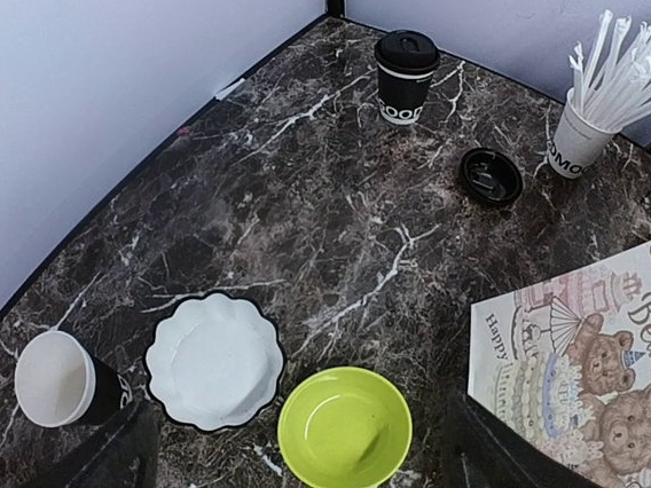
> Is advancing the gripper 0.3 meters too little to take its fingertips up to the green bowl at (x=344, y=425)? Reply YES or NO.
NO
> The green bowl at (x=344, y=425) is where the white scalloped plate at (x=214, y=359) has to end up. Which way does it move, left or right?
Right
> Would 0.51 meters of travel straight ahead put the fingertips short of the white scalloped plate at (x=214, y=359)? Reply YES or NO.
NO
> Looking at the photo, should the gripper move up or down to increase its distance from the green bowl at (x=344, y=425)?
Up
